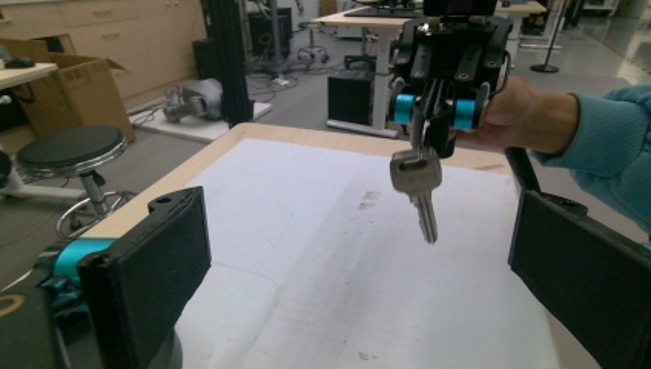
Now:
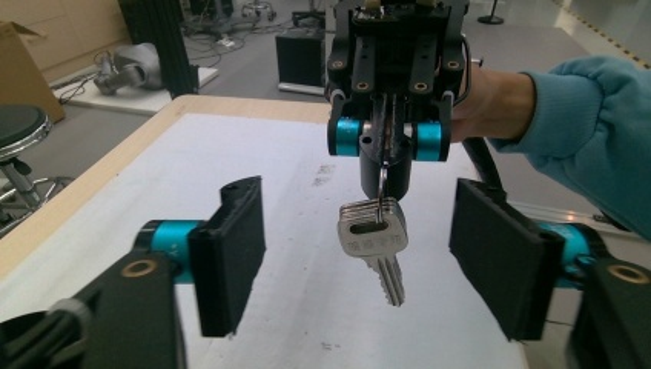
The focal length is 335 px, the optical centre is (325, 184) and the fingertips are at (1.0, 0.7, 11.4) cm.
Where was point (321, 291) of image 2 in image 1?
[362, 305]
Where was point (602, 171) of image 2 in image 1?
[649, 193]
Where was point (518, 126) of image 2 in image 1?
[561, 141]
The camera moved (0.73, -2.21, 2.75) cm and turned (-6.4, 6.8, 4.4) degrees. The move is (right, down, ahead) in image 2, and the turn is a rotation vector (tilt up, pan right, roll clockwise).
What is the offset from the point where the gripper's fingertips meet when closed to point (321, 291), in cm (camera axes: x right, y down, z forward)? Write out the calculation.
Match in image 1: (362, 305)
Lens distortion: small
Without the rotation = (362, 305) rotated by (6.4, -6.8, -4.4) degrees = (329, 262)
Disparity in y = 262 - 291 = -29 px
Pixels from centre = 262 - 184 = 78 px
Depth = (focal length * move down - pixels from centre * move ahead) / disparity = (335 * (-2.21) - 78 * 2.75) / (-29) = (-740.35 - 214.5) / (-29) = -954.85 / (-29) = 32.9 cm
Right of the camera = (x - centre x) * depth / focal length = (321 - 325) * 32.9 / 335 = -0.4 cm
Down from the camera = (y - centre y) * depth / focal length = (291 - 184) * 32.9 / 335 = 10.5 cm
From the fingertips = (right, down, depth) - fingertips = (-0.4, 10.5, 32.9) - (1.0, 0.7, 11.4) = (-1.4, 9.8, 21.5) cm
Is that point where the fingertips would close? no
